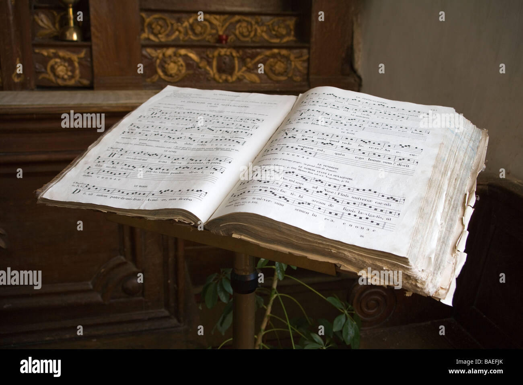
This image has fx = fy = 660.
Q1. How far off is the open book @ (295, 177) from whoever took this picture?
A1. About 83.9 cm.

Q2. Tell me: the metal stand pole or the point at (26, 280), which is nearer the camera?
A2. The metal stand pole.

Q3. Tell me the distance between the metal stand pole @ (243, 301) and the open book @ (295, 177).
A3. About 26.1 cm.

